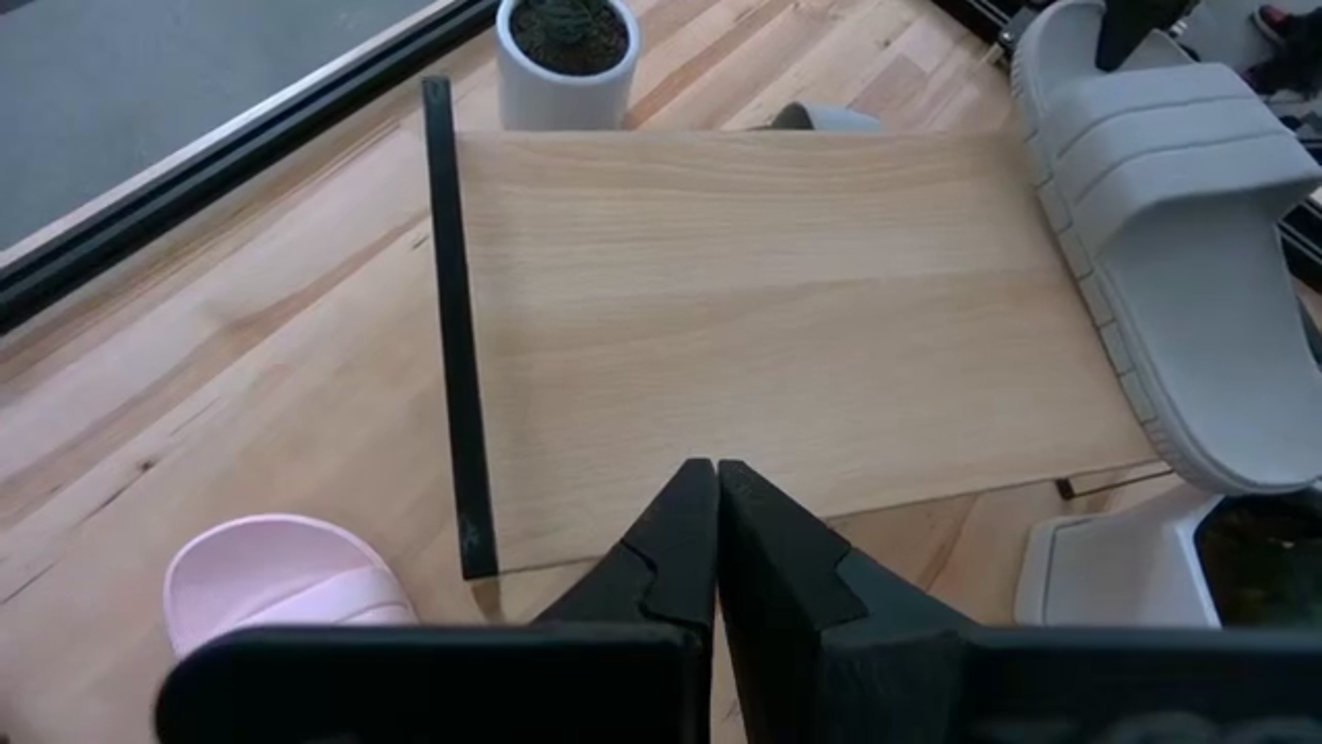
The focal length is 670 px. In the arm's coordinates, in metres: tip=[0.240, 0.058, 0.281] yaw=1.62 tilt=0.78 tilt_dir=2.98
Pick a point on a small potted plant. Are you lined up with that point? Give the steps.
Small potted plant: pixel (571, 40)
Where the gripper would land if it went straight down: (579, 615)
Error right in the image ≈ -0.030 m
Error up in the image ≈ 0.340 m
Image right, in the arm's axes = (cos(yaw), sin(yaw)) = (cos(1.62), sin(1.62)) = (-0.049, 0.999)
Image up, in the arm's axes = (-sin(yaw), cos(yaw)) = (-0.999, -0.049)
Move = error right × image right + error up × image up = -0.030 × (-0.049, 0.999) + 0.340 × (-0.999, -0.049) = (-0.338, -0.047) m
Target = tip + move = (0.240, 0.058) + (-0.338, -0.047) = (-0.098, 0.011) m
Distance to move = √((-0.338)² + (-0.047)²) = 0.341 m
Lined up (within 0.02 m)? 0.341 ≥ 0.02, so no
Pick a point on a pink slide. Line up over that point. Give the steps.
Pink slide: pixel (277, 569)
Where the gripper would land if it went straight down: (579, 615)
Error right in the image ≈ -0.154 m
Error up in the image ≈ 0.018 m
Image right, in the arm's axes = (cos(yaw), sin(yaw)) = (cos(1.62), sin(1.62)) = (-0.049, 0.999)
Image up, in the arm's axes = (-sin(yaw), cos(yaw)) = (-0.999, -0.049)
Move = error right × image right + error up × image up = -0.154 × (-0.049, 0.999) + 0.018 × (-0.999, -0.049) = (-0.010, -0.155) m
Target = tip + move = (0.240, 0.058) + (-0.010, -0.155) = (0.230, -0.097) m
Distance to move = √((-0.010)² + (-0.155)²) = 0.155 m
Already lined up (within 0.02 m)? 0.155 ≥ 0.02, so no
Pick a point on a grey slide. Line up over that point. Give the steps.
Grey slide: pixel (1172, 168)
Where the gripper would land if it went straight down: (579, 615)
Error right in the image ≈ 0.242 m
Error up in the image ≈ 0.181 m
Image right, in the arm's axes = (cos(yaw), sin(yaw)) = (cos(1.62), sin(1.62)) = (-0.049, 0.999)
Image up, in the arm's axes = (-sin(yaw), cos(yaw)) = (-0.999, -0.049)
Move = error right × image right + error up × image up = 0.242 × (-0.049, 0.999) + 0.181 × (-0.999, -0.049) = (-0.193, 0.233) m
Target = tip + move = (0.240, 0.058) + (-0.193, 0.233) = (0.047, 0.291) m
Distance to move = √((-0.193)² + 0.233²) = 0.303 m
Already lined up (within 0.02 m)? 0.303 ≥ 0.02, so no
